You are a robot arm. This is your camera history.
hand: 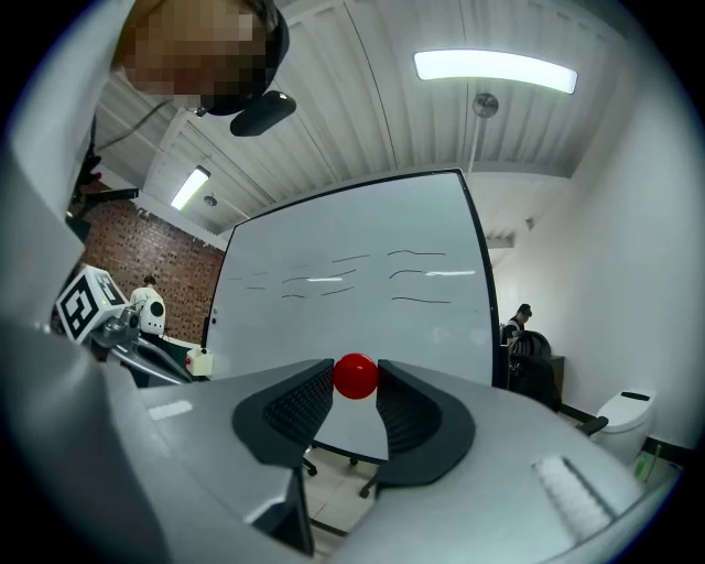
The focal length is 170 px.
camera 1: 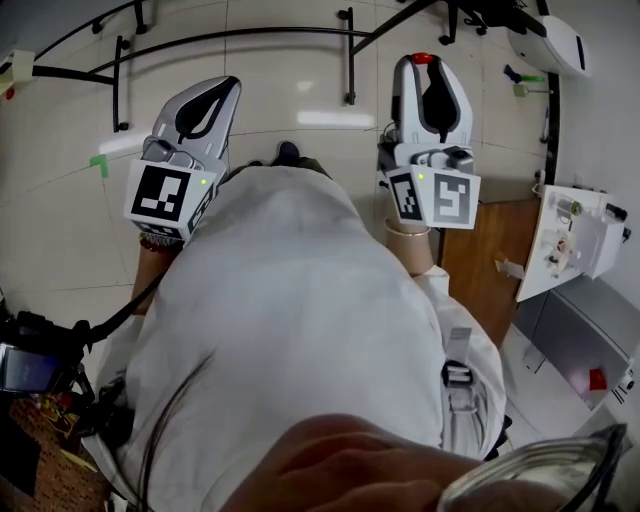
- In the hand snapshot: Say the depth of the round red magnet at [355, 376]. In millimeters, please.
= 99
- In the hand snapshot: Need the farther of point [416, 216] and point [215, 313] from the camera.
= point [215, 313]
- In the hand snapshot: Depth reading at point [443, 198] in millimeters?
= 417
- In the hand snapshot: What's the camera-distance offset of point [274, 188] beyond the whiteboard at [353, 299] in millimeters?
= 1231
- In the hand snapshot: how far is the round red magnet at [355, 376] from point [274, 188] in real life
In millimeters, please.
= 2095
